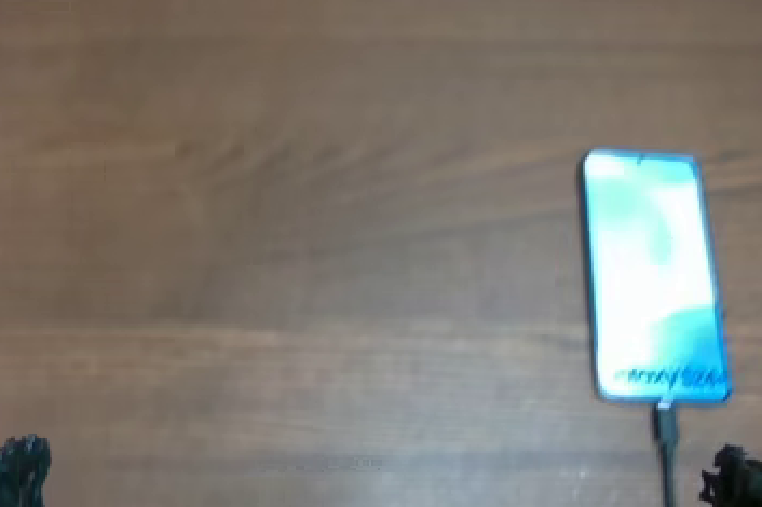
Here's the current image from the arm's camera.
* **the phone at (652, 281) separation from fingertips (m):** 0.359
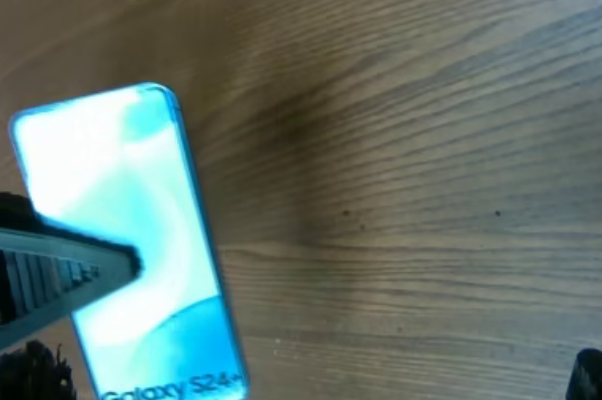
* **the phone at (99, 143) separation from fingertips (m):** 0.178
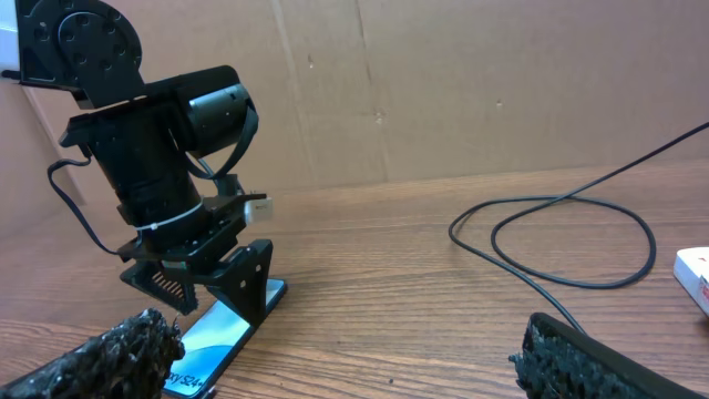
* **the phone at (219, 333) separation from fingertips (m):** 0.323
